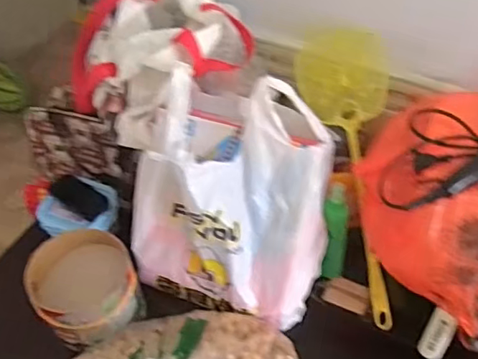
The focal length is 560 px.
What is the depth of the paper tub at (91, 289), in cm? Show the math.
Endpoints: (59, 234), (107, 337)
Real span ≈ 17.3 cm
Apparent span = √((107 − 59)² + (337 − 234)²) = 114 px
Distance from the camera = focal length × real span ÷ apparent span = 560 × 17.3 ÷ 114 = 85.0 cm
